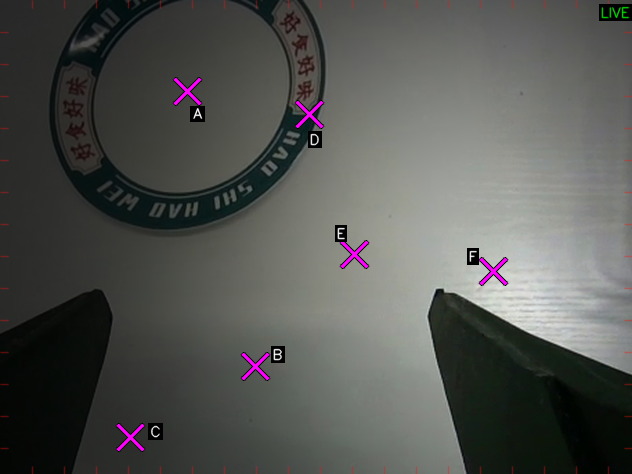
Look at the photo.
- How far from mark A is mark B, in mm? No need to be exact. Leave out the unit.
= 177
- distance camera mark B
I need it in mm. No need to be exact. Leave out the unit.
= 306
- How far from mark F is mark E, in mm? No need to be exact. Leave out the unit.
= 75
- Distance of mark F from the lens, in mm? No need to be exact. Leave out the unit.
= 294
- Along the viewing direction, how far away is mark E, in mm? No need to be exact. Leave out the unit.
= 308
